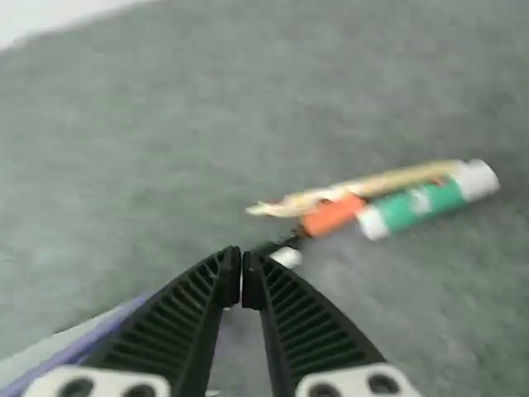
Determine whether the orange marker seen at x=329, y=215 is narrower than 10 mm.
No.
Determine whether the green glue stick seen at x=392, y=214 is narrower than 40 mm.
Yes.
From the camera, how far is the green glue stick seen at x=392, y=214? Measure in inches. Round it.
The distance from the camera to the green glue stick seen at x=392, y=214 is 9 in.
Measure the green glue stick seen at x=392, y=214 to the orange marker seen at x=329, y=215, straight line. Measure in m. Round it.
Going straight from the green glue stick seen at x=392, y=214 to the orange marker seen at x=329, y=215 covers 0.04 m.
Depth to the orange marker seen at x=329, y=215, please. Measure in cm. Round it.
The depth of the orange marker seen at x=329, y=215 is 26 cm.
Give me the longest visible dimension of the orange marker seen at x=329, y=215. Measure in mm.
The longest side of the orange marker seen at x=329, y=215 is approximately 45 mm.
